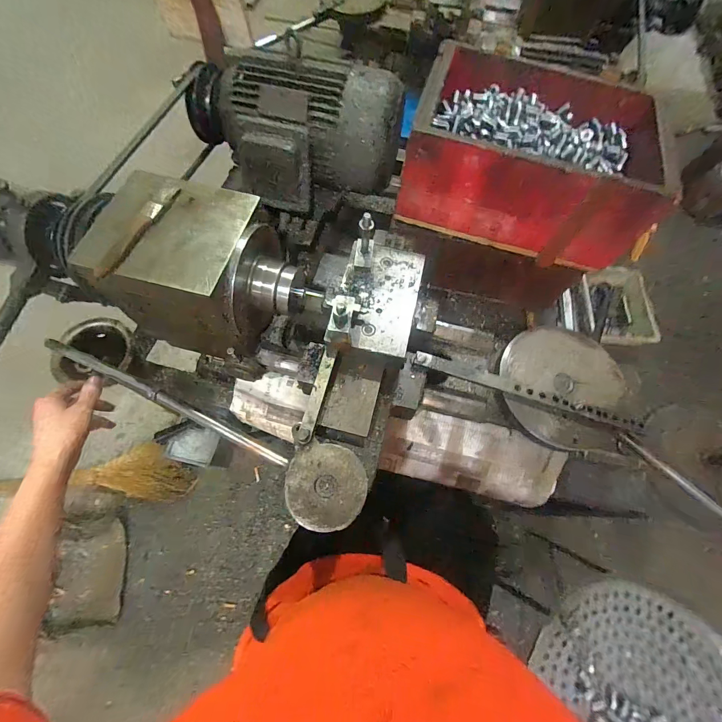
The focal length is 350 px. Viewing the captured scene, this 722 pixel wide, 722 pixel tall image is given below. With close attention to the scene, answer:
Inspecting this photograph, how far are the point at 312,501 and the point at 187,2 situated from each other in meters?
0.967

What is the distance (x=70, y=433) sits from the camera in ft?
1.385

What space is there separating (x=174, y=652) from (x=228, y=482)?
514 mm

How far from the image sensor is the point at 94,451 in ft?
4.206

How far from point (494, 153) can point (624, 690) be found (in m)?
0.882

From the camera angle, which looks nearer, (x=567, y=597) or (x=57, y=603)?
(x=567, y=597)

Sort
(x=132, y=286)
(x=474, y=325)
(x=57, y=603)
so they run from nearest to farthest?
(x=132, y=286) → (x=474, y=325) → (x=57, y=603)

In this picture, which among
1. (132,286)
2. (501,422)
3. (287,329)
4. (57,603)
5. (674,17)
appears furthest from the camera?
(57,603)

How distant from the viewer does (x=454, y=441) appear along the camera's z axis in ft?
1.931

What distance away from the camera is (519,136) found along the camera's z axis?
0.514 metres

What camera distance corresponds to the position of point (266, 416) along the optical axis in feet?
2.093

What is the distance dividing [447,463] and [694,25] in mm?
1180

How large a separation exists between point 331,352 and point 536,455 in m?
0.378

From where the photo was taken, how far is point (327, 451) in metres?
0.445

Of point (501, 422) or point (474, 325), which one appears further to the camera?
point (474, 325)

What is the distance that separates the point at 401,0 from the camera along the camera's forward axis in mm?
916

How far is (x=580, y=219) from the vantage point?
1.632 feet

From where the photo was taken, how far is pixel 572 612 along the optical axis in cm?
61.3

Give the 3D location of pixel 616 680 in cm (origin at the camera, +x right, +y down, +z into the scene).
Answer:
(43.4, 54.3, 58.7)

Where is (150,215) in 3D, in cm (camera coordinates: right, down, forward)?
(-25.1, -17.4, 41.2)

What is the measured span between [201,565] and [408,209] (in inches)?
50.78

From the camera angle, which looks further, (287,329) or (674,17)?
(674,17)

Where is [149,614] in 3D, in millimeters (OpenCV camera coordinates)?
(-692, 828, 1127)
